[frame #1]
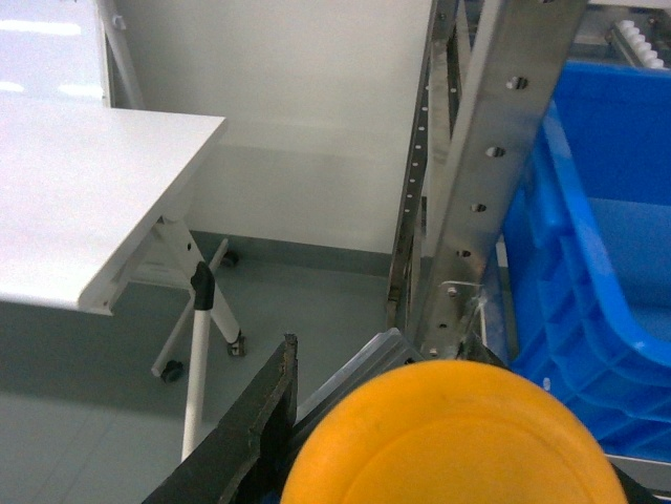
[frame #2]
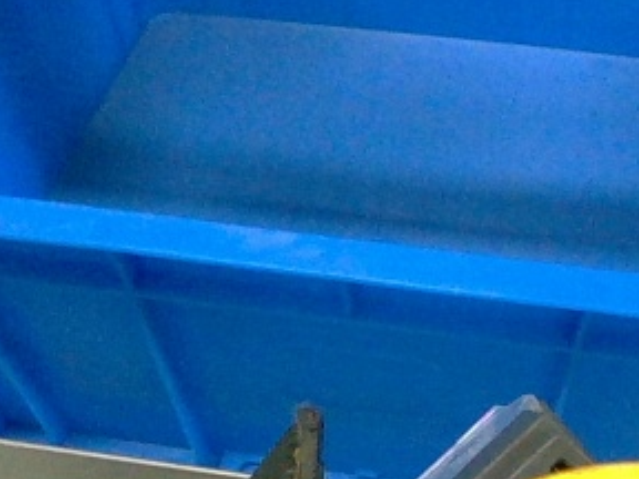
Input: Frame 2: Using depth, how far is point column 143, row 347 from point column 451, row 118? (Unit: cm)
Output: 26.8 cm
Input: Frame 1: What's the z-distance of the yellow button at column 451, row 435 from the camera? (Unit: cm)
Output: 6.2 cm
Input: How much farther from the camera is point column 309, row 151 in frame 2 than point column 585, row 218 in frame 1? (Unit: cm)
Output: 23.5 cm
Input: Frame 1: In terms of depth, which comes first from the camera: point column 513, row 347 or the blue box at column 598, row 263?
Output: the blue box at column 598, row 263
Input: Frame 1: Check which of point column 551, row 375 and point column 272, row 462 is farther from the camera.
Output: point column 551, row 375
